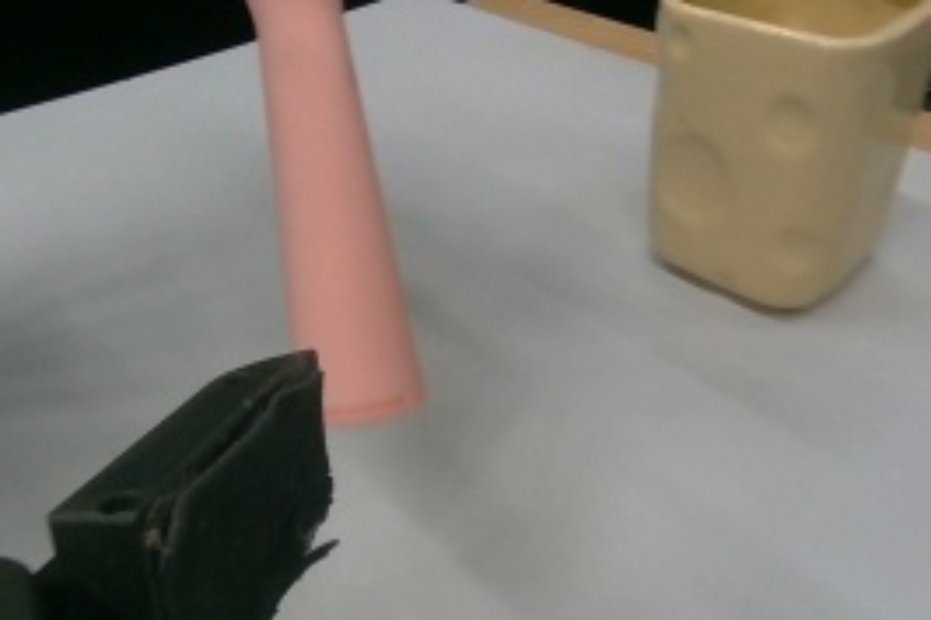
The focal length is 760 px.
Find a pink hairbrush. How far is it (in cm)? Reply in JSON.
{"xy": [320, 162], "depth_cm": 16.4}
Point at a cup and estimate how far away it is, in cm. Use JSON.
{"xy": [796, 36], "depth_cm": 23.6}
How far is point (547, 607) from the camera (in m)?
0.215
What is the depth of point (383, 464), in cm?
25.6
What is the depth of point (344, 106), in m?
0.168
